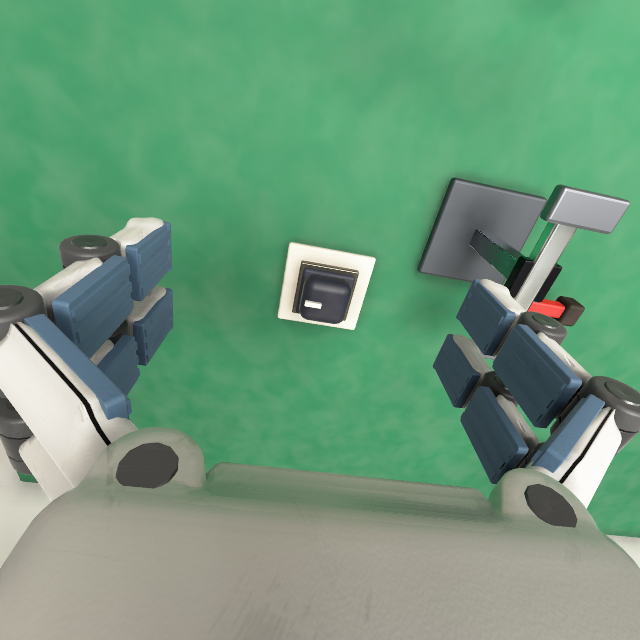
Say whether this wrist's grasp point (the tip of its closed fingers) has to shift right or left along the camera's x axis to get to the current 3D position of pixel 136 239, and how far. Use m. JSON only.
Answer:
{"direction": "left", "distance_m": 0.057}

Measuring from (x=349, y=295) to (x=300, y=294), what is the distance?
0.060 metres

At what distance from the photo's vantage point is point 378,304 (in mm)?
454

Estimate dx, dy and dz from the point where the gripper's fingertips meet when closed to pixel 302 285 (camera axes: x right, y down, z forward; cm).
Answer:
(-2.0, -3.3, 26.2)

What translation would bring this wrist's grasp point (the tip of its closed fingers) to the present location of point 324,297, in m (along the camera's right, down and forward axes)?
(0.006, -0.018, 0.246)

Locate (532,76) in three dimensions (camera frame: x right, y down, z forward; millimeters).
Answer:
(198, -227, 326)

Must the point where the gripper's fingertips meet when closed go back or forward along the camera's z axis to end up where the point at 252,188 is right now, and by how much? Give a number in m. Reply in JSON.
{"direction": "forward", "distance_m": 0.225}

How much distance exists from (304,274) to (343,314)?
0.065 m

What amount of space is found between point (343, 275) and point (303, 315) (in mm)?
66

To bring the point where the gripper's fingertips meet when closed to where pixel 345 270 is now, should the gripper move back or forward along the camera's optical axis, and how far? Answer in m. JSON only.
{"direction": "forward", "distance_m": 0.262}

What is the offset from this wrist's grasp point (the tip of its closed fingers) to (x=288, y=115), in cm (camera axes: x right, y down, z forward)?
(-3.0, -19.1, 19.0)

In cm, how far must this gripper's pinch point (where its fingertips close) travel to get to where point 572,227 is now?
24.4

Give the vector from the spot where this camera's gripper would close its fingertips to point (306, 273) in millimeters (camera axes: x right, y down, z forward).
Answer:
(-15, -46, 253)

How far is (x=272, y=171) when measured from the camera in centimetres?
36.5

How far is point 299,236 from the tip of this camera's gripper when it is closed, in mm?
271

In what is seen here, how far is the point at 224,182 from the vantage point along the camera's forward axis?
1.215ft

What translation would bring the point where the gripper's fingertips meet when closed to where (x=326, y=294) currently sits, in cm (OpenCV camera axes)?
(0.8, -2.1, 24.4)

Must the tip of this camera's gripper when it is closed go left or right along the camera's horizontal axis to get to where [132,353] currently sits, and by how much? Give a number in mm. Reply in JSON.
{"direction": "left", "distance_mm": 60}

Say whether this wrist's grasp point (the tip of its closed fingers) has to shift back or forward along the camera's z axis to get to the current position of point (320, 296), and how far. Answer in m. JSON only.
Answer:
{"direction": "forward", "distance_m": 0.245}

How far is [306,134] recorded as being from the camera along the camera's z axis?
34.8cm
